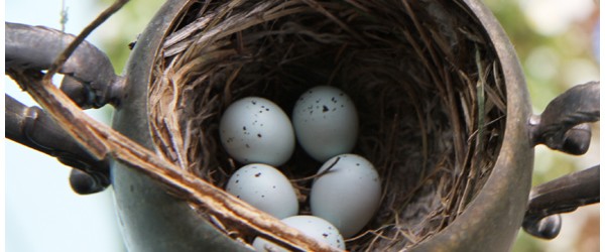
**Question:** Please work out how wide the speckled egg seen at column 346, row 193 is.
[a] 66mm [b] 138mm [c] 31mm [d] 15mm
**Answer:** [d] 15mm

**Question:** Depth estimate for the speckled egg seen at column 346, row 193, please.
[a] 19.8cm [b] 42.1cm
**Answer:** [b] 42.1cm

